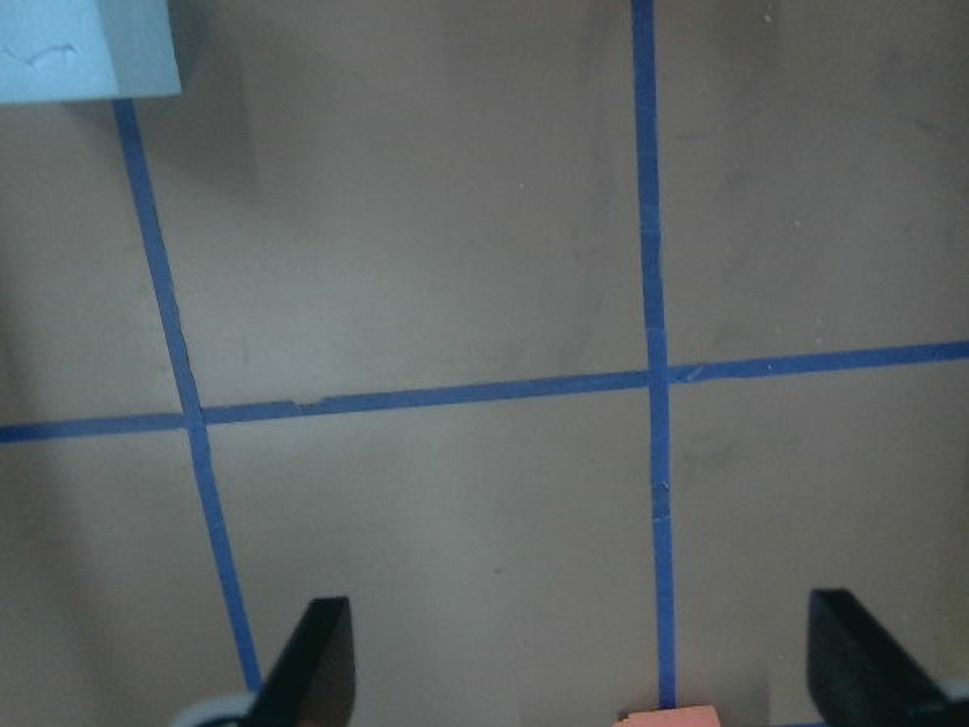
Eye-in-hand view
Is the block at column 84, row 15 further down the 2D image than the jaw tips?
No.
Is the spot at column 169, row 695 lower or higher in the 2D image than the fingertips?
Lower.
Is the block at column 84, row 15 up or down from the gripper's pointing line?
Up.
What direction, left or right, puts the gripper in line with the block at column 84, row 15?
Left.
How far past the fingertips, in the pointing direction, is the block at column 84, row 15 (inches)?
2.9 inches.
